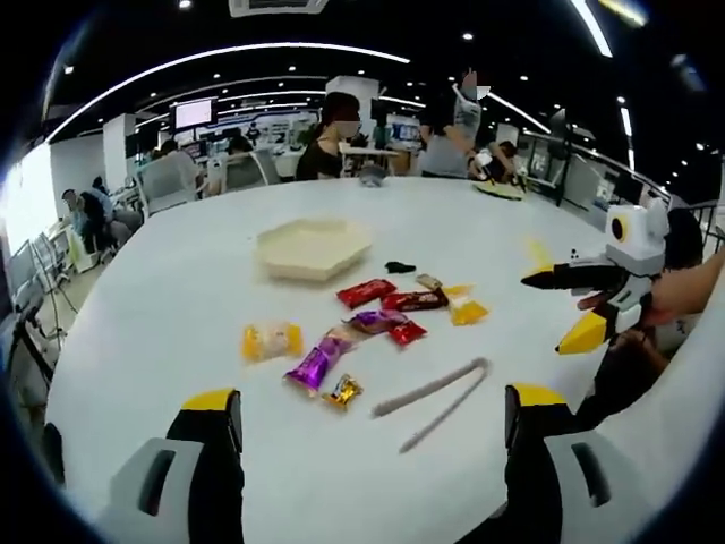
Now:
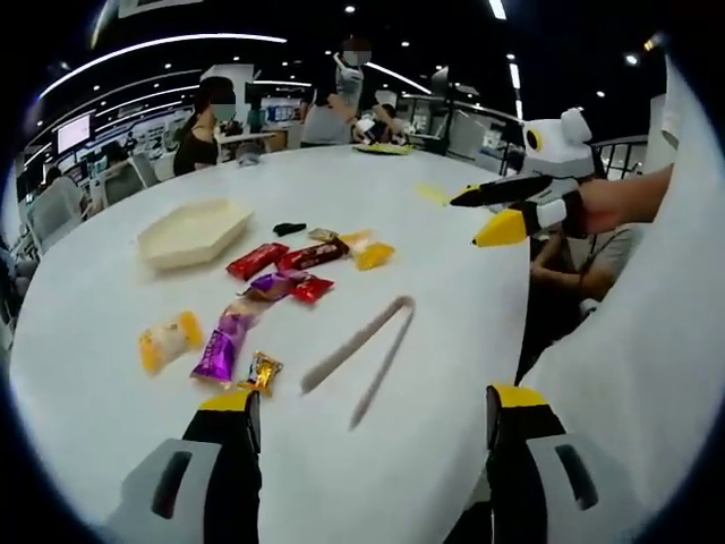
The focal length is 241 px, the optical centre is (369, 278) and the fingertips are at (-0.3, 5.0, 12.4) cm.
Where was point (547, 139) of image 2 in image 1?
[632, 230]
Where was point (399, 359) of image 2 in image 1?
[458, 412]
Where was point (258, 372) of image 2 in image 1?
[342, 390]
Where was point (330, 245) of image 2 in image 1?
[432, 295]
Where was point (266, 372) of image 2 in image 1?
[349, 392]
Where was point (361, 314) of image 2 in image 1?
[442, 366]
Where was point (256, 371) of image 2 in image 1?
[341, 389]
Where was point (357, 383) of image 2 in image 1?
[418, 421]
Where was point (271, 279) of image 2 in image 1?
[374, 316]
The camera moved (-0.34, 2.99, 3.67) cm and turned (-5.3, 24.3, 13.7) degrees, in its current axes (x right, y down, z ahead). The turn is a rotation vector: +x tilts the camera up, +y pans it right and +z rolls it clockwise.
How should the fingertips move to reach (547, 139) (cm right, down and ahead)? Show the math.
Same point in image 1: (632, 230)
Lens distortion: too large to triangulate
Depth ≈ 16.2 cm
Right of the camera ≈ 18.2 cm
Down from the camera ≈ -14.1 cm
From the fingertips = (right, down, depth) − fingertips = (18.2, -14.1, 16.2) − (-0.3, 5.0, 12.4) = (18.5, -19.1, 3.8) cm
If I closed now, would that point be between the fingertips? no
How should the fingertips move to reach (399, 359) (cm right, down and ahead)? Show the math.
Same point in image 1: (458, 412)
Lens distortion: too large to triangulate
Depth ≈ 19.9 cm
Right of the camera ≈ 2.6 cm
Down from the camera ≈ 7.0 cm
From the fingertips = (right, down, depth) − fingertips = (2.6, 7.0, 19.9) − (-0.3, 5.0, 12.4) = (2.9, 2.0, 7.5) cm
If I closed now, would that point be between the fingertips? no
